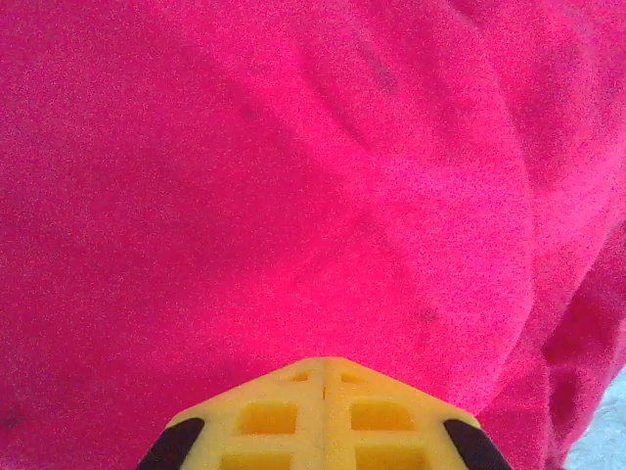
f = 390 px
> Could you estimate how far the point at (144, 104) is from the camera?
~10.4 centimetres
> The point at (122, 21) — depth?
~9.8 centimetres
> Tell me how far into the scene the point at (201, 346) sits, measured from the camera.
~11.2 centimetres
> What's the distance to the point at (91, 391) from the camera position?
~10.4 centimetres
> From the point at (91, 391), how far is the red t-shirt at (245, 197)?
~6.8 centimetres
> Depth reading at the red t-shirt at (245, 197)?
~11.4 centimetres
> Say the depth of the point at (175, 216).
~10.9 centimetres
